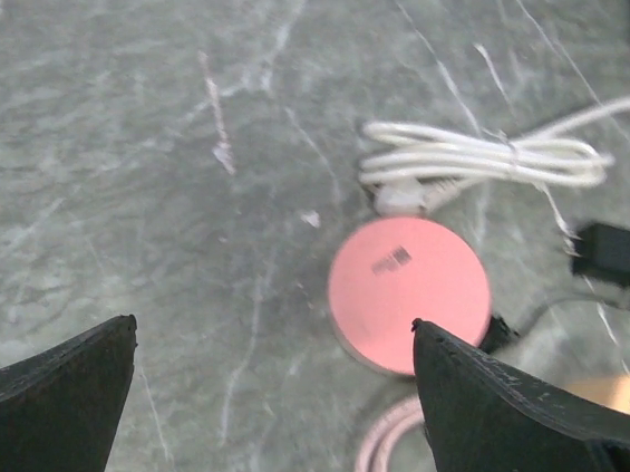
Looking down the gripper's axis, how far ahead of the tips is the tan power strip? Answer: Something like 1.5 inches.
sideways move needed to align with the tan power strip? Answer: Should be 7.5 inches right.
